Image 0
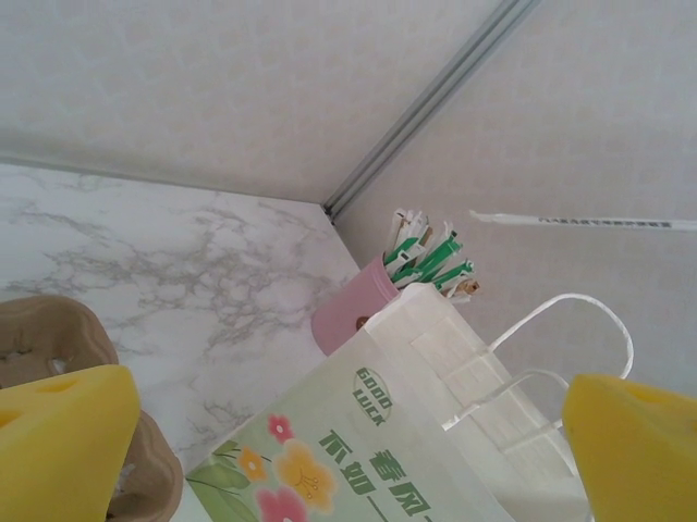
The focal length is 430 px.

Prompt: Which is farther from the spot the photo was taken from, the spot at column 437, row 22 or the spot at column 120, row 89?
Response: the spot at column 437, row 22

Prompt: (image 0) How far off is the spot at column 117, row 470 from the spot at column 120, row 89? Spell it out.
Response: five hundred twenty-one millimetres

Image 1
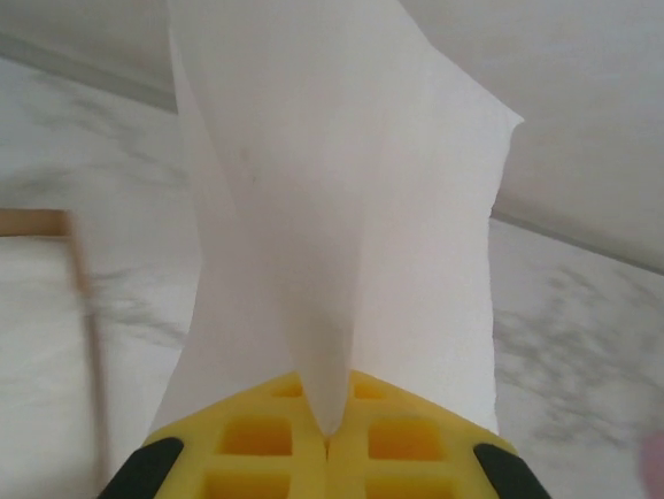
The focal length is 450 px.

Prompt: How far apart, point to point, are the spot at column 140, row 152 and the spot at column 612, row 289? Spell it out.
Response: six hundred forty millimetres

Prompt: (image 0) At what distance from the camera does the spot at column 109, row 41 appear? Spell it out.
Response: four hundred forty-three millimetres

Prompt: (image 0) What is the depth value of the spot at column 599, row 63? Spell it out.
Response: six hundred forty-two millimetres

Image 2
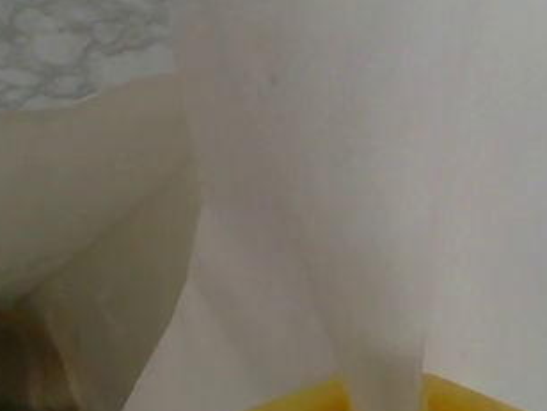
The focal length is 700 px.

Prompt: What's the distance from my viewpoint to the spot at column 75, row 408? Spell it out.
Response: three hundred forty-six millimetres

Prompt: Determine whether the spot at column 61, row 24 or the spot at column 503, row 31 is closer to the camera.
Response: the spot at column 503, row 31

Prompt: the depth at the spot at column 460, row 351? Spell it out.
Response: one hundred five millimetres

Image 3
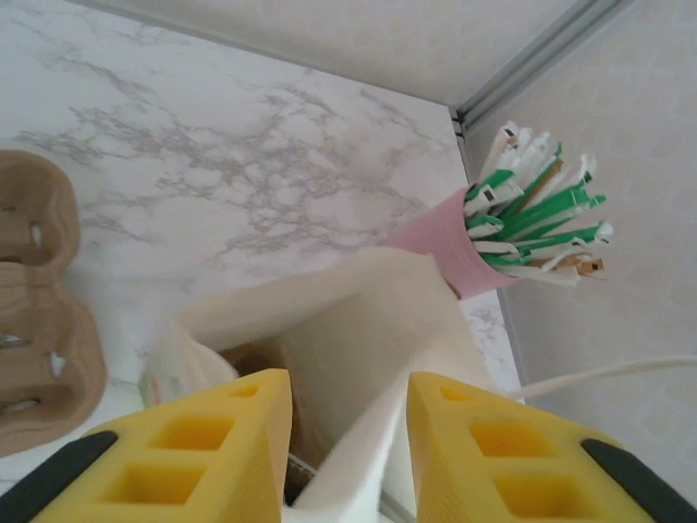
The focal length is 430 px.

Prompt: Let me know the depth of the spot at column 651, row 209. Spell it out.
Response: five hundred three millimetres

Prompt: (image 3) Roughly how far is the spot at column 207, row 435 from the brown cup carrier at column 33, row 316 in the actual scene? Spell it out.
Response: three hundred eight millimetres

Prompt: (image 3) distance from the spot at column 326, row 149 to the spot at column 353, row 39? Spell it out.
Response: one hundred sixty-two millimetres

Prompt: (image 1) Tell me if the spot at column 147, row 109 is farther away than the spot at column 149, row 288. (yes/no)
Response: yes

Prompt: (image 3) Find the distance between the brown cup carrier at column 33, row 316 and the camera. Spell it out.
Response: three hundred three millimetres

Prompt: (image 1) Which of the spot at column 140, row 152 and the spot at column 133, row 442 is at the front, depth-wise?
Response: the spot at column 133, row 442

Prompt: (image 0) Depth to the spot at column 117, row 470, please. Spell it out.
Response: eighty-nine millimetres

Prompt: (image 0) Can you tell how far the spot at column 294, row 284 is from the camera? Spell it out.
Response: six hundred seventy millimetres

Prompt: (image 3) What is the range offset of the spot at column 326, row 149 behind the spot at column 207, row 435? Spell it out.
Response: four hundred sixty-five millimetres

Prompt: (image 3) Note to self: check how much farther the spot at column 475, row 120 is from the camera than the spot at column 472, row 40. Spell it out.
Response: one hundred thirty-eight millimetres

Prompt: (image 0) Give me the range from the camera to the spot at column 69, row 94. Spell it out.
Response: four hundred seventy millimetres

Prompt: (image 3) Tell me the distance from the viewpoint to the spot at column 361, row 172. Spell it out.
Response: five hundred fifty-two millimetres

